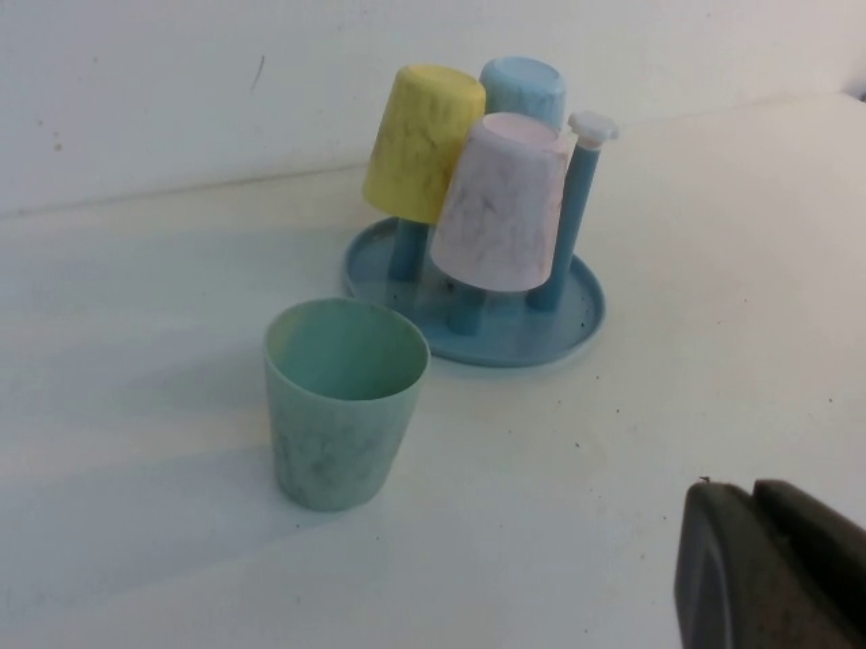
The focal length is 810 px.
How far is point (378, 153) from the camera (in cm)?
51.6
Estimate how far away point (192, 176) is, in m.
0.615
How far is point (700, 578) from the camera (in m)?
0.103
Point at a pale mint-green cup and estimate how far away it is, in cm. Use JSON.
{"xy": [347, 361], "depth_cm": 41.3}
